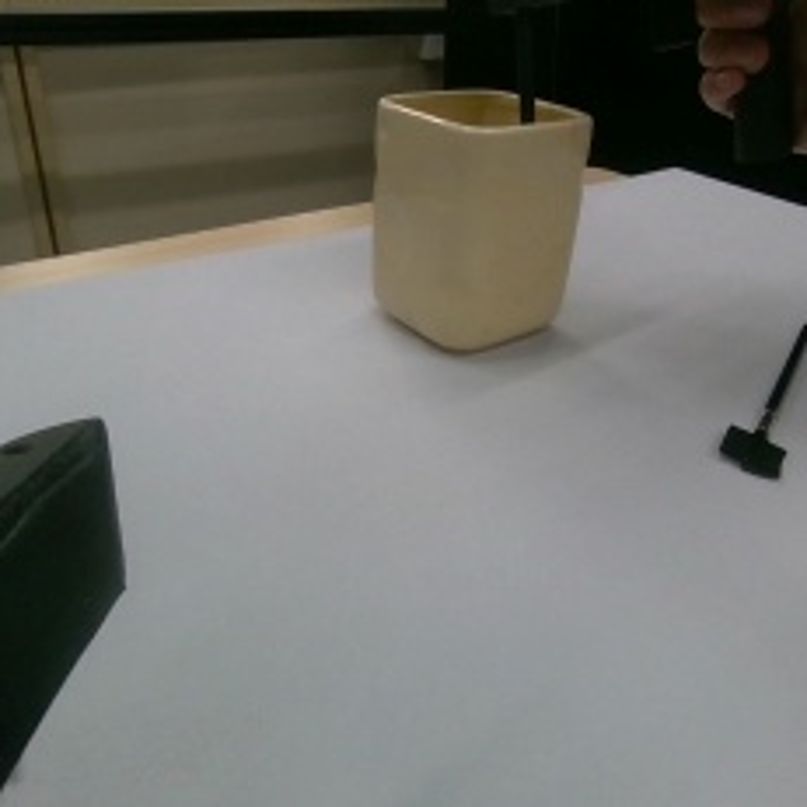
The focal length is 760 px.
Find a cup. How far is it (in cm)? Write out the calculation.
Pixel: (476, 221)
Endpoints: (375, 221), (578, 221)
Span in the image = 578 - 375 = 203 px
Physical span: about 9.9 cm
Depth = focal length * physical span / span in the image = 760 * 9.9 / 203 = 37.1 cm
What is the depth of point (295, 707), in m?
0.202
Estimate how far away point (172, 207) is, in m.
1.605
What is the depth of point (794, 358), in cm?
38.5
